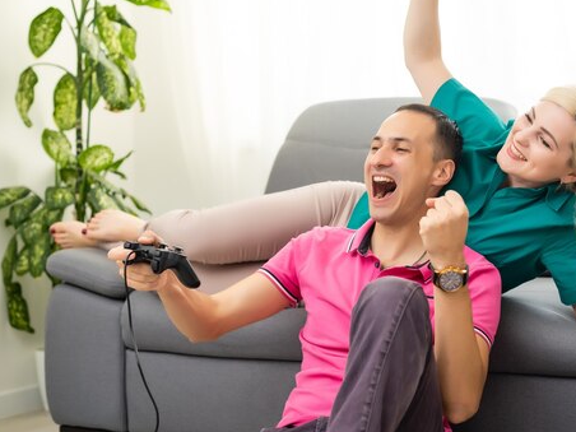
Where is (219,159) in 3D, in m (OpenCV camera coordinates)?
(-0.25, -0.21, 3.78)

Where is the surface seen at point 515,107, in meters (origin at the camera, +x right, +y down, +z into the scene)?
(0.69, -0.33, 3.05)

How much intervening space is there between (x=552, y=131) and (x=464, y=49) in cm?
142

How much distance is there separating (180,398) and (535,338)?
89 centimetres

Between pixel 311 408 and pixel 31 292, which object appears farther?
pixel 31 292

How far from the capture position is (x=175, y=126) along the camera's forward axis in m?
3.88

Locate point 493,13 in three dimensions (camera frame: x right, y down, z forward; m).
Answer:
(0.65, -0.64, 3.20)

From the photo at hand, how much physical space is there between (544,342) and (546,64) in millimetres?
1421

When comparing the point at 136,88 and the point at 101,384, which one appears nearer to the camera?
the point at 101,384

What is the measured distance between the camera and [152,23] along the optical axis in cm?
390

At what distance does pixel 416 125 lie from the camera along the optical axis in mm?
1876

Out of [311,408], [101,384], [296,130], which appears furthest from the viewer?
[296,130]

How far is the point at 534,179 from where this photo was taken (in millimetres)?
1922

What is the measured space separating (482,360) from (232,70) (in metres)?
2.25

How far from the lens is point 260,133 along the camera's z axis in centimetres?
367

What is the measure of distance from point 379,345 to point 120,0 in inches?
105

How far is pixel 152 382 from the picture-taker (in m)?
2.47

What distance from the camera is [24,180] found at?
3330mm

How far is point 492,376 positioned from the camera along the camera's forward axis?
202 cm

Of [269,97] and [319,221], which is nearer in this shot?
[319,221]

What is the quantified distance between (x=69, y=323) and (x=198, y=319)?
2.82ft

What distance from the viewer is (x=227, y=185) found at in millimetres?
3767

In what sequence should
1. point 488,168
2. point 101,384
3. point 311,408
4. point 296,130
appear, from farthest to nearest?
1. point 296,130
2. point 101,384
3. point 488,168
4. point 311,408
